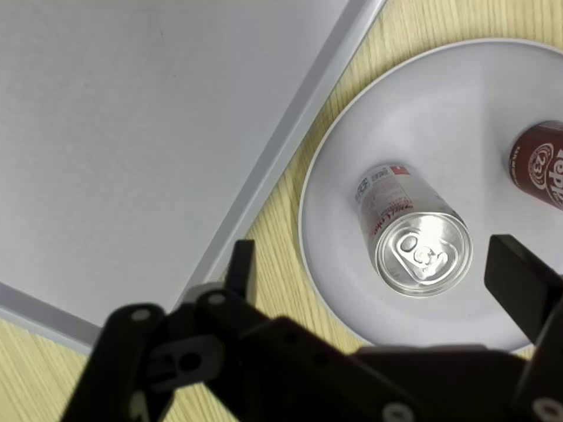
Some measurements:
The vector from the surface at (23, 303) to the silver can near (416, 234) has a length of 32.5 centimetres.
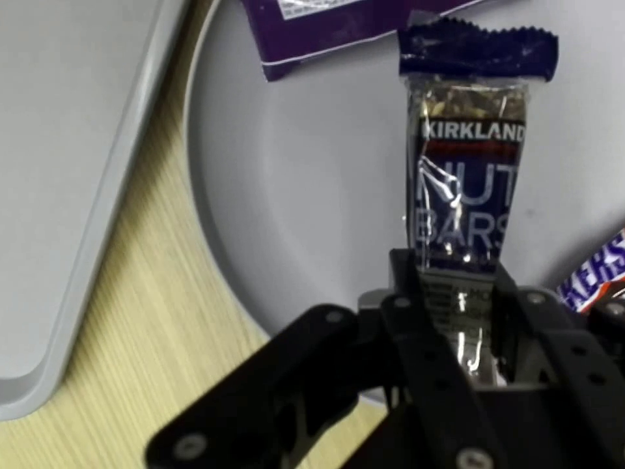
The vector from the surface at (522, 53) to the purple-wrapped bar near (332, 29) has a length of 9.7 centimetres.
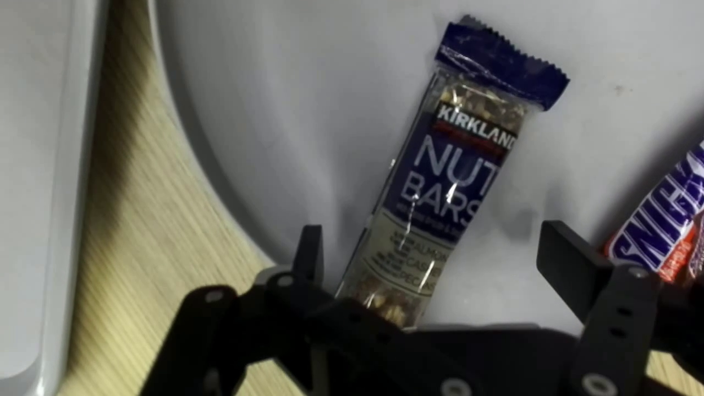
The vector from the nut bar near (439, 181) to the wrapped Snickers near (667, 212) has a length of 8.4 centimetres.
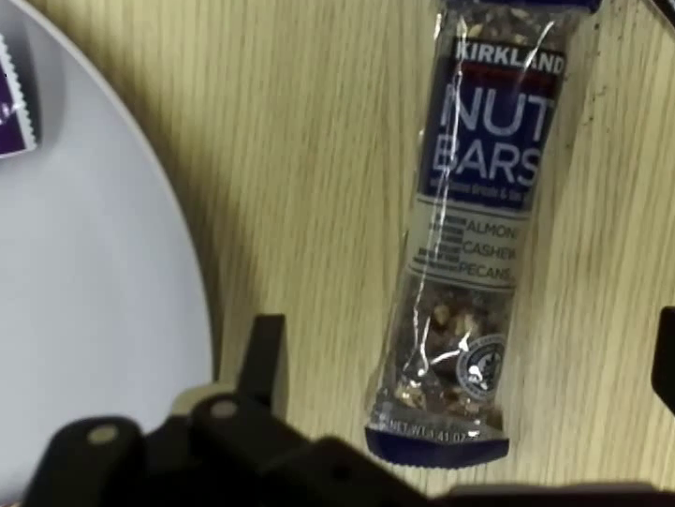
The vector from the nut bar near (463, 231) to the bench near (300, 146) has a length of 5.9 centimetres.
